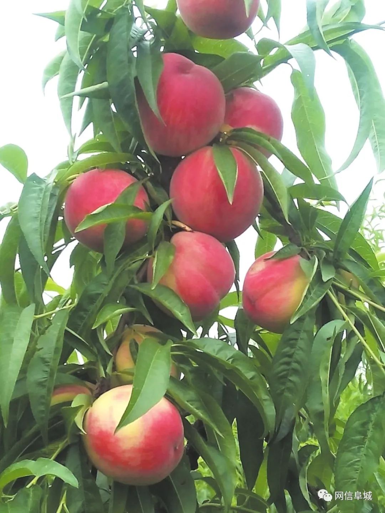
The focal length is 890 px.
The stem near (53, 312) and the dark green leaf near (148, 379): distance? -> 6.0 inches
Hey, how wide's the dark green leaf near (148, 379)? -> 1.0 inches
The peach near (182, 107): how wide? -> 3.0 inches
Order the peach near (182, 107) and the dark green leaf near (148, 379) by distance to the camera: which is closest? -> the dark green leaf
